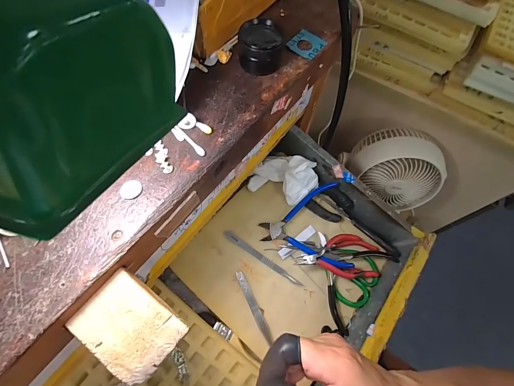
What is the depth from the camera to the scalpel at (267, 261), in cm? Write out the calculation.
Edges: (224, 231), (299, 286)
Real size across the view ≈ 13.7 cm
Size in the image = √((299 - 224)² + (286 - 231)²) = 93 px
Focal length ≈ 280 px
Depth = focal length · real size / size in the image = 280 · 13.7 / 93 = 41.2 cm
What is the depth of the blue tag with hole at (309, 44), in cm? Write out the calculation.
Edges: (293, 36), (319, 53)
Real size across the view ≈ 3.1 cm
Size in the image = √((319 - 293)² + (53 - 36)²) = 31 px
Depth = focal length · real size / size in the image = 280 · 3.1 / 31 = 28.0 cm
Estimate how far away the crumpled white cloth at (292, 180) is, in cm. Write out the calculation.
Edges: (247, 184), (318, 184)
Real size across the view ≈ 10.9 cm
Size in the image = 318 - 247 = 71 px
Depth = focal length · real size / size in the image = 280 · 10.9 / 71 = 43.0 cm
